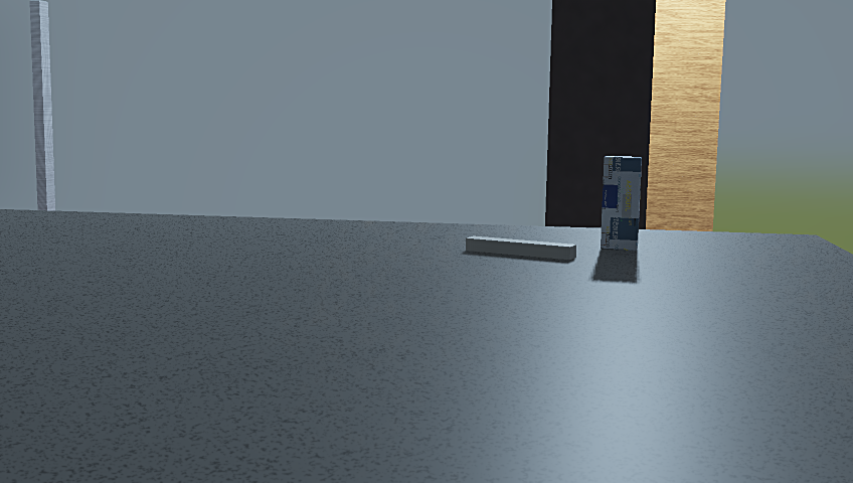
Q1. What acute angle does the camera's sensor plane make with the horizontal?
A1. about 82°

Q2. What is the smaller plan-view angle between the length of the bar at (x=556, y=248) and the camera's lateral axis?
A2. about 27°

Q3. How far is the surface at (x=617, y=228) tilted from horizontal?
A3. about 90°

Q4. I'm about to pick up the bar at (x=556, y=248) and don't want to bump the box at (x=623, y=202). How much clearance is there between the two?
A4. about 5 cm

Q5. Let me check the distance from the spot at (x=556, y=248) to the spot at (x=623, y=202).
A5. about 8 cm

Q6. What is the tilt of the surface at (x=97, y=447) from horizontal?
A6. about 0°

